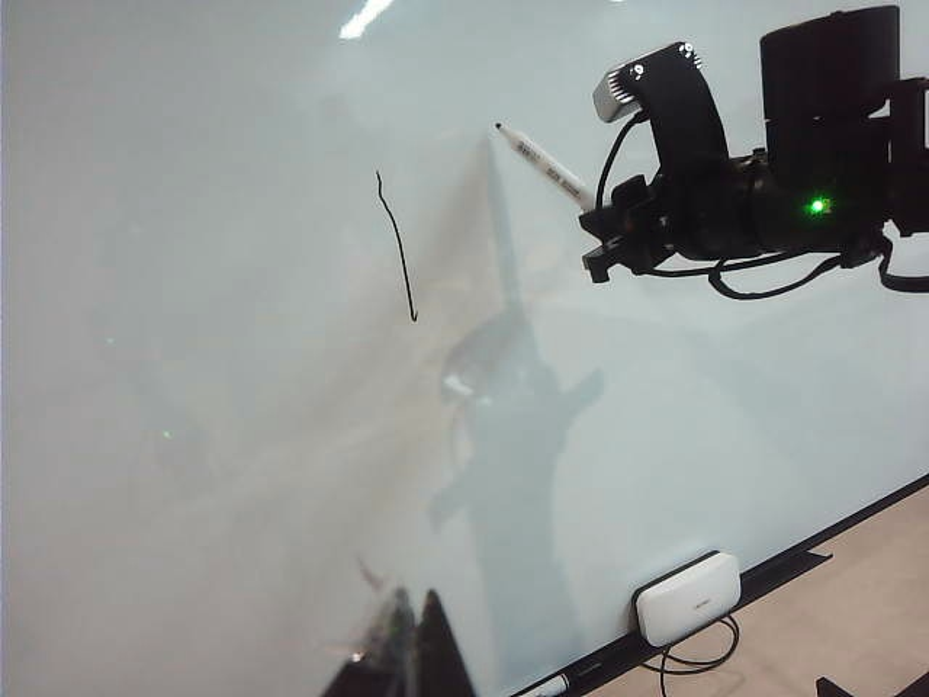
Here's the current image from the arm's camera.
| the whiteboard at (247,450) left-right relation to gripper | Left. |
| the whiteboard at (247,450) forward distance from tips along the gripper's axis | 342 mm. |
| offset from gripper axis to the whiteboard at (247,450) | Left 171 mm / down 235 mm. |
